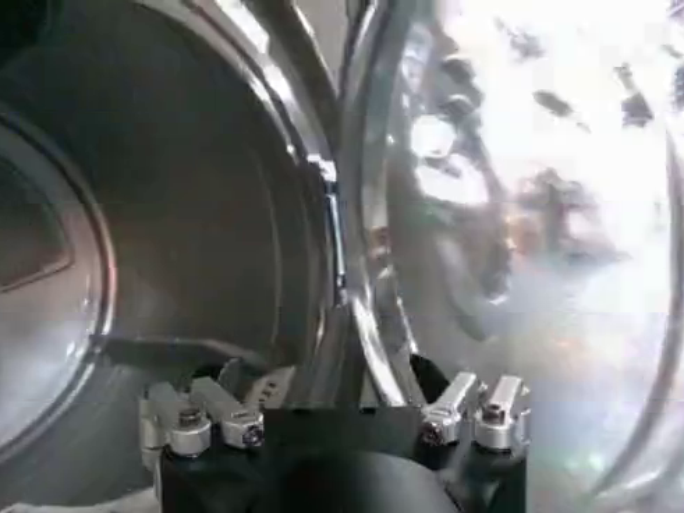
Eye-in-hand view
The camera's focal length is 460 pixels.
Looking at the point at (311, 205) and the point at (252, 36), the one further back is the point at (311, 205).
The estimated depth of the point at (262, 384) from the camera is 49cm.
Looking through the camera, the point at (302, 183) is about 55cm away.
